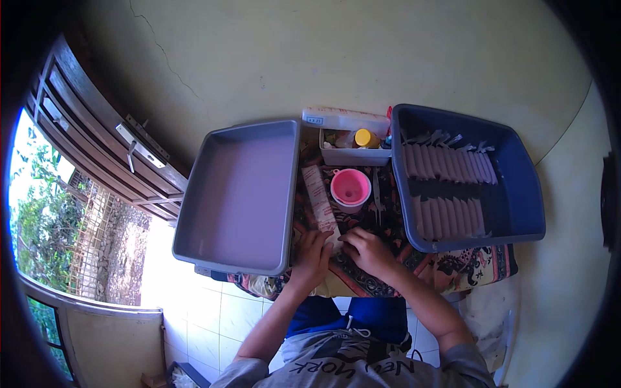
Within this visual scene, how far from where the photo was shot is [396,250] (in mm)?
442

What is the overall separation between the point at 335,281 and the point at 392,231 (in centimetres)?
18.7

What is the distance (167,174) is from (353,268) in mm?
737

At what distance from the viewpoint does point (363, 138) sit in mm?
461

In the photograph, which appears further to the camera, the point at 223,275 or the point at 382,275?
the point at 223,275

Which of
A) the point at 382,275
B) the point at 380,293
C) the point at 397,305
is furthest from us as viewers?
the point at 397,305

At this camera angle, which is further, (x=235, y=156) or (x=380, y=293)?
(x=235, y=156)

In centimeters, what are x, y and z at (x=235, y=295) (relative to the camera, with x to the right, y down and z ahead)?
(-47.7, 57.4, 105.3)

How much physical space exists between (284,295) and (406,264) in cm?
29.2

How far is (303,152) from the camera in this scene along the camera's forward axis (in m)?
0.586

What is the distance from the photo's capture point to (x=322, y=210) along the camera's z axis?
19.06 inches

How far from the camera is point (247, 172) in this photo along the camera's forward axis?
51.0 centimetres

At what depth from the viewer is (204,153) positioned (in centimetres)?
48.9

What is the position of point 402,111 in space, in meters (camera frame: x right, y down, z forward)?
(0.228, -0.229, 0.431)

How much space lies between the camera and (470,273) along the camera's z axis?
0.380m

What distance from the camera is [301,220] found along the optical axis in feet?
1.640

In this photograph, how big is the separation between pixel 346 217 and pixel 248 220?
0.256 metres

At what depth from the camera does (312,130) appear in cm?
60.0

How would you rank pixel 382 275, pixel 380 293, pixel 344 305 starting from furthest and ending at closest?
pixel 344 305 → pixel 380 293 → pixel 382 275

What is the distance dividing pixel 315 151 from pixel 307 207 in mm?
173

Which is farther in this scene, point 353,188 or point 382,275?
point 353,188

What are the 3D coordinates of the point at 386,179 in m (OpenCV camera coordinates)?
(0.201, -0.062, 0.514)

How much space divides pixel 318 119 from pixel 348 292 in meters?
0.426
